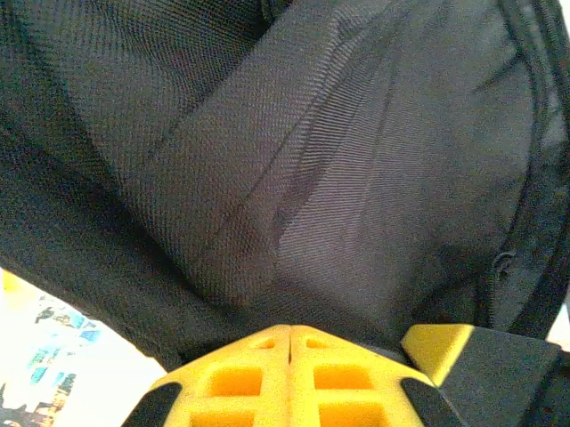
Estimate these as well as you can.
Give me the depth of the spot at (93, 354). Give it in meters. 0.217 m
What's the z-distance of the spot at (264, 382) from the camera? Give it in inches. 2.5 in
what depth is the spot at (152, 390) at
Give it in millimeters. 62 mm
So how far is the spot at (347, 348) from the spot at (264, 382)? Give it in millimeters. 21 mm
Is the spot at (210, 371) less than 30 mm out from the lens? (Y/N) N
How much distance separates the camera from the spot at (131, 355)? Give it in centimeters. 22.7 cm
